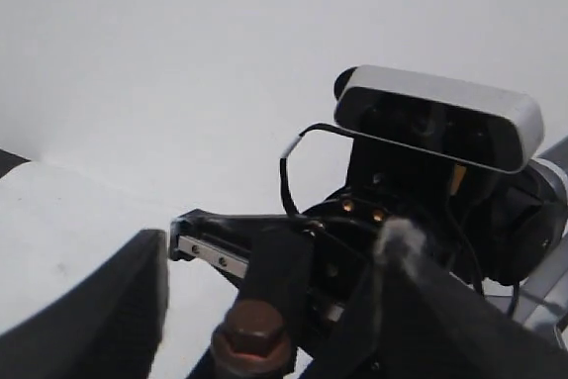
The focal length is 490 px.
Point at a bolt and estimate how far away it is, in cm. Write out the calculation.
Location: (253, 329)
Opposite edges: (249, 354), (257, 301)
Apparent size = √((257 - 249)² + (354 - 301)²) = 54 px
Real size ≈ 1.6 cm
Depth = focal length · real size / apparent size = 490 · 1.6 / 54 = 14.5 cm
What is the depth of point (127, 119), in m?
0.73
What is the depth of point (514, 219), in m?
0.26
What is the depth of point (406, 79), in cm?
19.5
